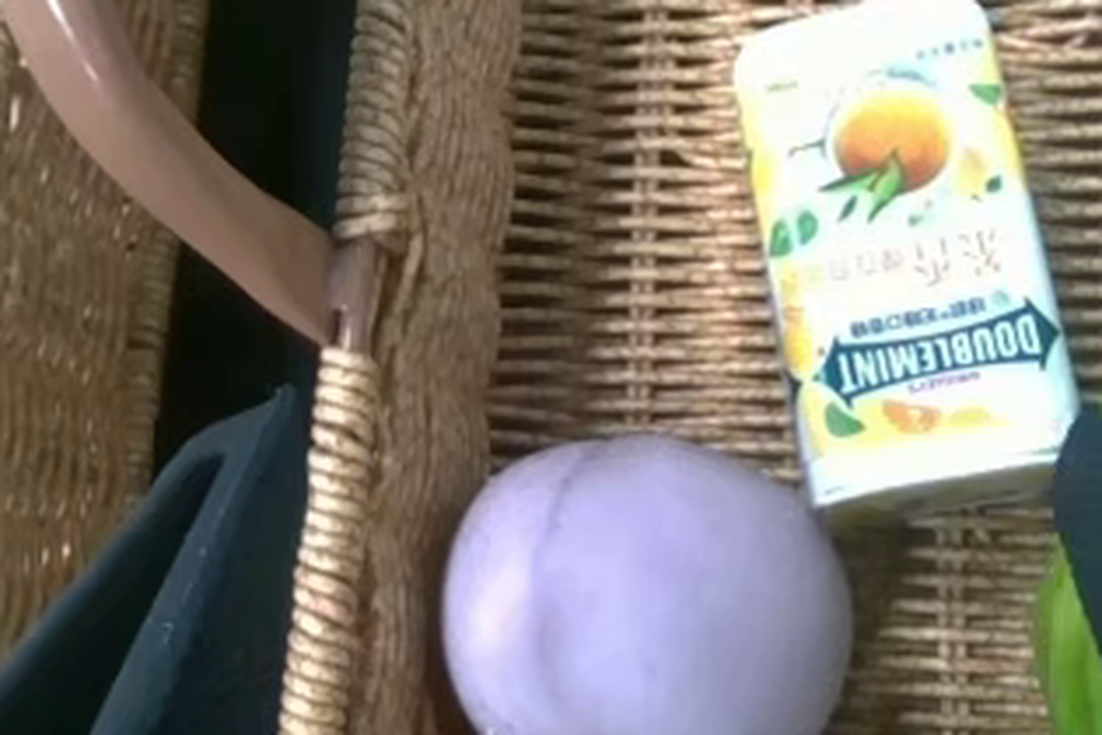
Could you tell me the width of the Doublemint box?
(A) 28 mm (B) 41 mm (C) 61 mm
Answer:
(B)
Let me know the length of the Doublemint box.
(A) 219 mm (B) 133 mm (C) 81 mm
Answer:
(C)
Please estimate how far the Doublemint box at pixel column 904, row 246 lies from the pale peach at pixel column 645, row 631.
(A) 134 mm (B) 250 mm (C) 467 mm (D) 72 mm
Answer:
(D)
